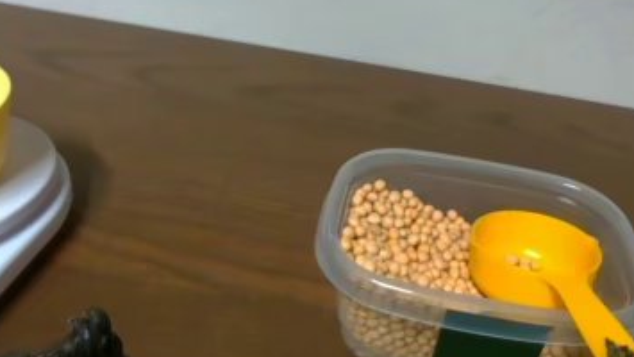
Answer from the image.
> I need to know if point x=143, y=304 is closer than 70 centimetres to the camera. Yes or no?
Yes
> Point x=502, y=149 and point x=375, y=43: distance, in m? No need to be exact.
Roughly 0.19 metres
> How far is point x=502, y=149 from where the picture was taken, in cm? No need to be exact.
Roughly 49 centimetres
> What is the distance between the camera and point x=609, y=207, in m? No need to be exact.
Roughly 0.30 metres
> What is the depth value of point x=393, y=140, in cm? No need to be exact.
Roughly 48 centimetres
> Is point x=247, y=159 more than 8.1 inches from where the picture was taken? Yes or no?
Yes
